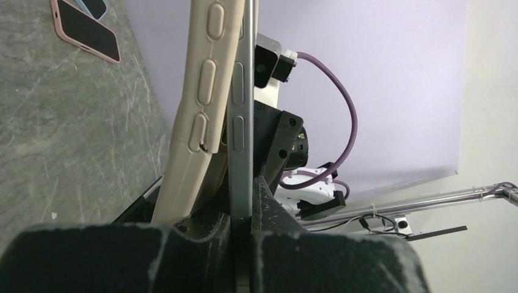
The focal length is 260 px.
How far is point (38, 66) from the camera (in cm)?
39.9
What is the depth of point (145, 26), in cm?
71.6
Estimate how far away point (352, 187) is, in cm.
88.3
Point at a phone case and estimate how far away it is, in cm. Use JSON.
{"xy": [65, 38], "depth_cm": 45.4}
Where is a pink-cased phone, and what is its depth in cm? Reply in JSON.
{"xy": [113, 59], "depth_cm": 57.2}
